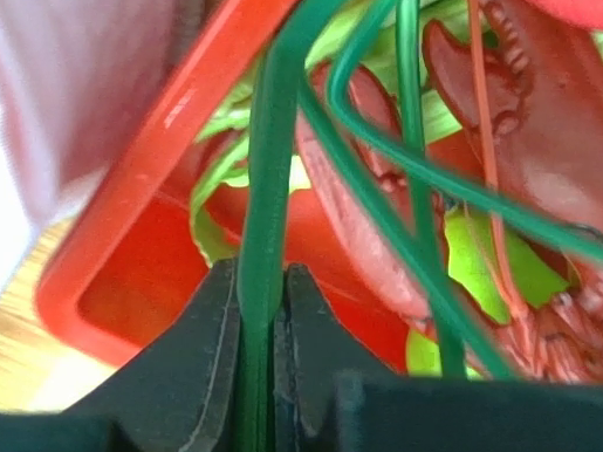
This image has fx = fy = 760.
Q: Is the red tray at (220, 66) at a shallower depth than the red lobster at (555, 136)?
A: yes
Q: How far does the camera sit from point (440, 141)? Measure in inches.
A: The camera is 9.1 in from point (440, 141).
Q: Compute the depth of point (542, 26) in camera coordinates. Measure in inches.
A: Its depth is about 8.4 in.
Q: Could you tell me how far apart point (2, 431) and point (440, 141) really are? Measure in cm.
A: They're about 20.9 cm apart.
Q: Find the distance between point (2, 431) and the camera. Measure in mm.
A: It's roughly 34 mm from the lens.
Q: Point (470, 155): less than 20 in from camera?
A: yes
